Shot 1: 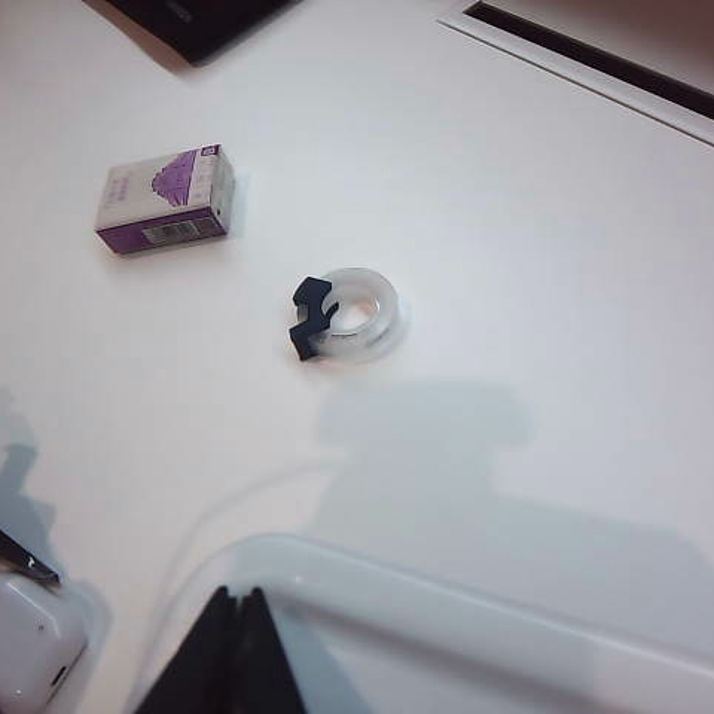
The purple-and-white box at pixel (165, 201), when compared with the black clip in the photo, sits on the left.
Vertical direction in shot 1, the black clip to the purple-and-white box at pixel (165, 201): up.
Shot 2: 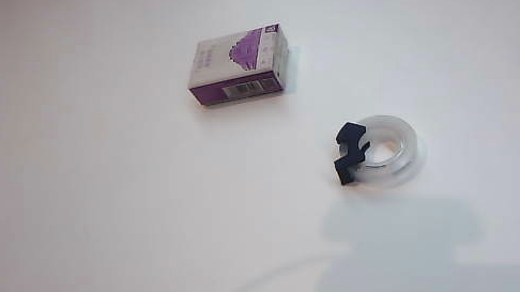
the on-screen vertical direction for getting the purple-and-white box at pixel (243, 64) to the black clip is down
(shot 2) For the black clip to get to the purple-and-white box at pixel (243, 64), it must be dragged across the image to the left.
